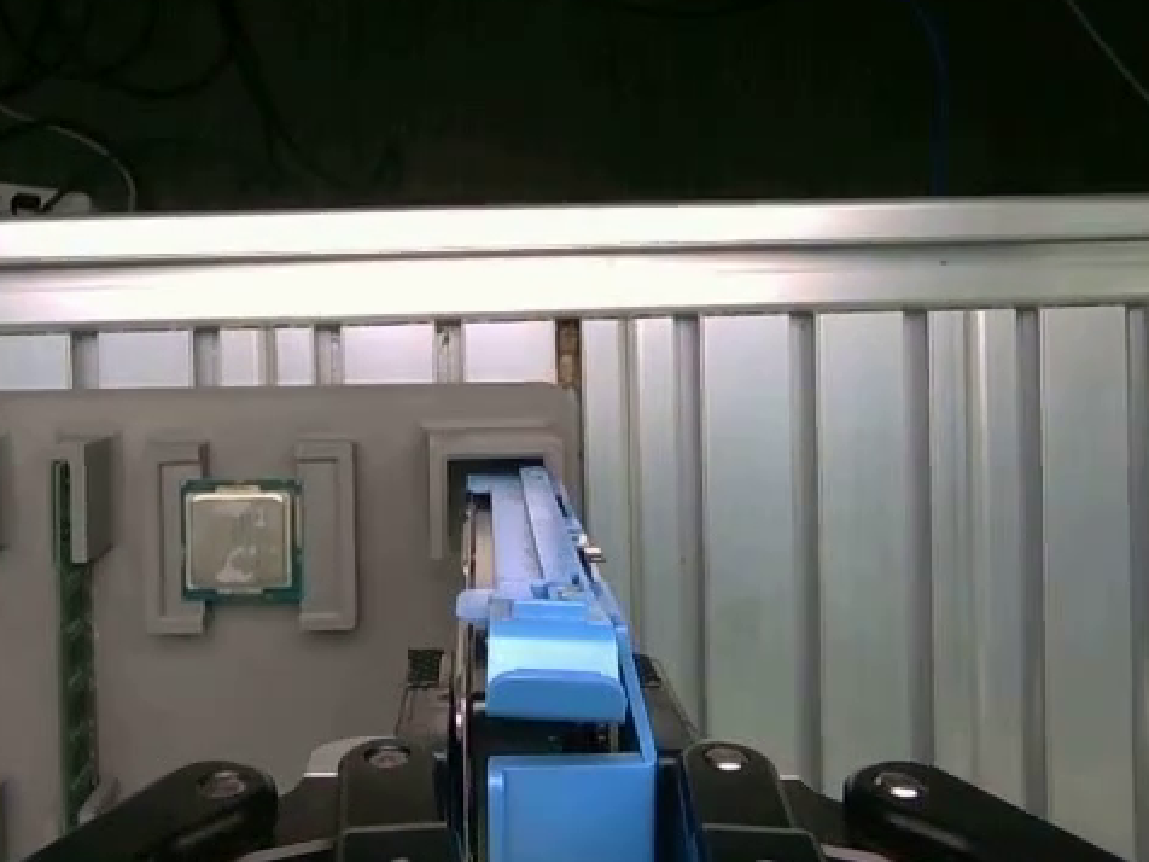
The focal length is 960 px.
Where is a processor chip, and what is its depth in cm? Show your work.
Pixel: (240, 539)
Edge pixels: (182, 539), (298, 539)
Size in pixels = 298 - 182 = 116 px
Actual size ~ 3.6 cm
Distance from the camera = focal length * actual size / size in pixels = 960 * 3.6 / 116 = 29.8 cm
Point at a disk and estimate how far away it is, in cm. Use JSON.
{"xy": [532, 551], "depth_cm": 18.4}
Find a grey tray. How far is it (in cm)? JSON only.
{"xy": [196, 696], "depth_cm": 30.7}
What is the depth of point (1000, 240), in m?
0.326
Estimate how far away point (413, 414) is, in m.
0.310
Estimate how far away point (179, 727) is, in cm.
30.7
